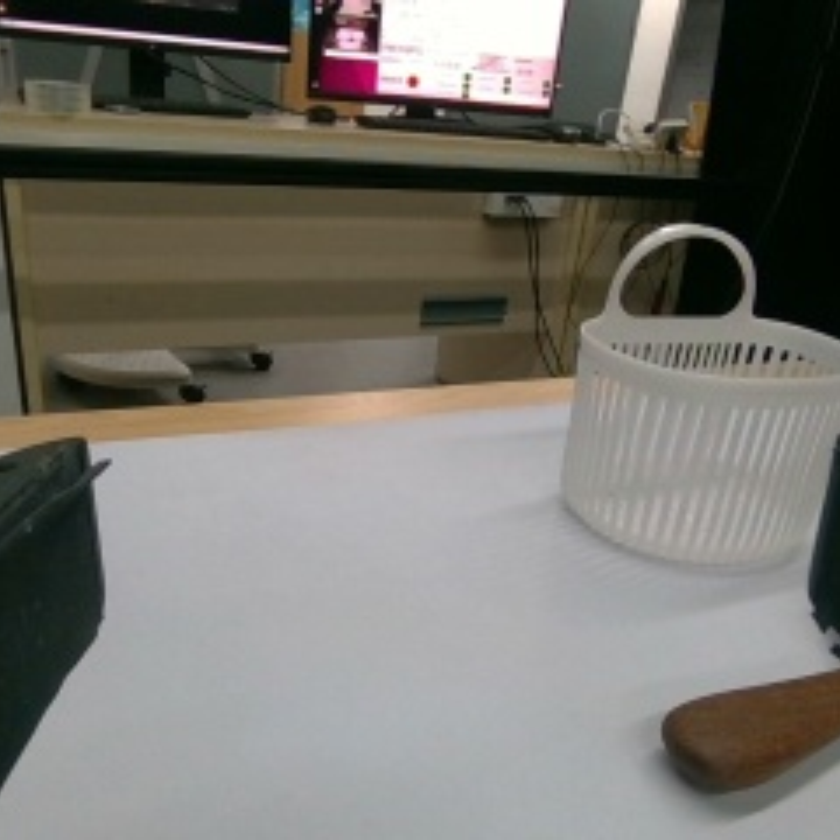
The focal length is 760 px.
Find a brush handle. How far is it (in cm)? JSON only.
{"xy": [740, 733], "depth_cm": 23.1}
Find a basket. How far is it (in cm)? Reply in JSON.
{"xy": [712, 404], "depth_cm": 31.4}
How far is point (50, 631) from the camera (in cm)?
7.7
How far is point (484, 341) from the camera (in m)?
1.981
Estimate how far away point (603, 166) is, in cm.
153.8
